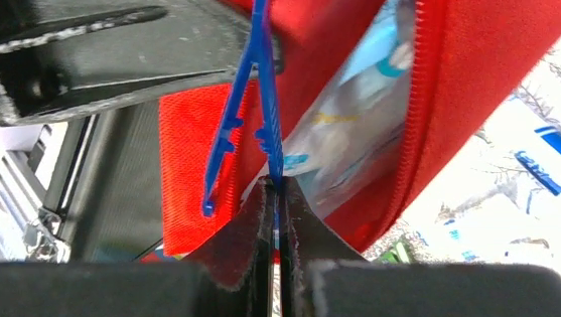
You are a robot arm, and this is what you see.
**Along the viewing direction, how far away is the surface at <71, 182>?**
about 24.0 centimetres

**What's the distance from my viewpoint to the surface at <128, 5>?**
about 11.8 centimetres

**Compute the depth of the surface at <24, 288> in camera coordinates.**
about 3.4 centimetres

**From where this photo was taken, how far away is the surface at <129, 148>?**
about 24.9 centimetres

